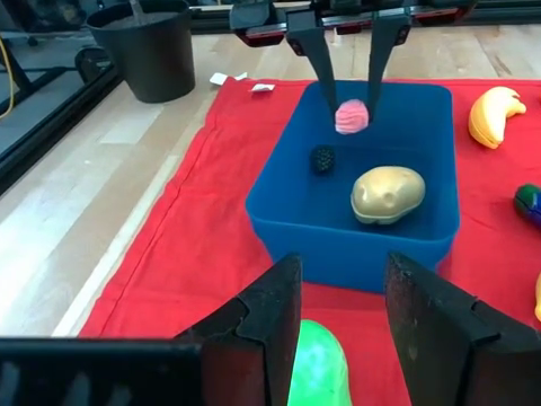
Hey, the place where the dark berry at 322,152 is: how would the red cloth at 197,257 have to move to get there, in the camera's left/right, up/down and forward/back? 9.7 centimeters right, then 8.8 centimeters up, then 6.1 centimeters forward
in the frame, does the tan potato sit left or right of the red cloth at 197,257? right
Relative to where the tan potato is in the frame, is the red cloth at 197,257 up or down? down
